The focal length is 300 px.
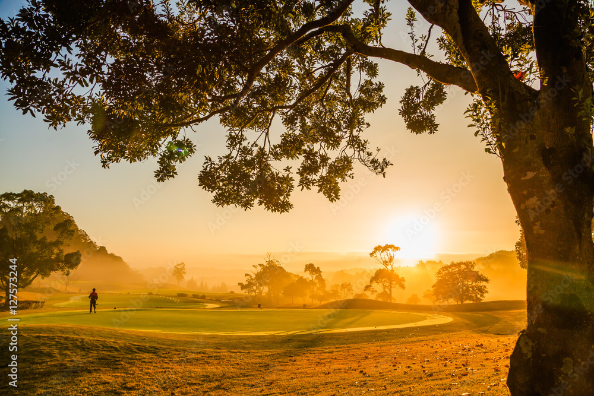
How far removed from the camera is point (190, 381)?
10.1m

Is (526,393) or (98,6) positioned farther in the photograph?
(98,6)

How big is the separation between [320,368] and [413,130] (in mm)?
10144

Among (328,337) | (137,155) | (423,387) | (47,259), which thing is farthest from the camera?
(47,259)

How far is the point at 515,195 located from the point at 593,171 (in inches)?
42.4

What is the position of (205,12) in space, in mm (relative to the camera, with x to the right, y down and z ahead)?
(-2597, -5295, 8555)

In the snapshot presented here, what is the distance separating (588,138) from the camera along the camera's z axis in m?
4.84

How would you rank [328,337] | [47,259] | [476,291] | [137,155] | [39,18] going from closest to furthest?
[39,18], [137,155], [328,337], [47,259], [476,291]

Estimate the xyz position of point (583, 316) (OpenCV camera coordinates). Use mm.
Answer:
(4190, 1728, 4391)

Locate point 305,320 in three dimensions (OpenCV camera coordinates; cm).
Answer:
(77, 1101, 2702)

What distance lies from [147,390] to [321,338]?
10.5 m

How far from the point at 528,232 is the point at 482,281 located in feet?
273

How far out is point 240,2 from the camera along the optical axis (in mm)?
8305

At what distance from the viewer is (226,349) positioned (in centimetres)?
1402

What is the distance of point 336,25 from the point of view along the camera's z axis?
8305 mm

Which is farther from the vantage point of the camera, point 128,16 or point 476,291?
point 476,291

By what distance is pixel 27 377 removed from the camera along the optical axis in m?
9.72

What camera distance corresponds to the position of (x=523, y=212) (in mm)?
5051

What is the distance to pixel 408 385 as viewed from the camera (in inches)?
331

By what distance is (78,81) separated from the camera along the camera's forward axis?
7.11m

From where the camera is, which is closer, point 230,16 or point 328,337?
point 230,16

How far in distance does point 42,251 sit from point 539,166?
57.5 metres

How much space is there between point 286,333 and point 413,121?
47.0ft
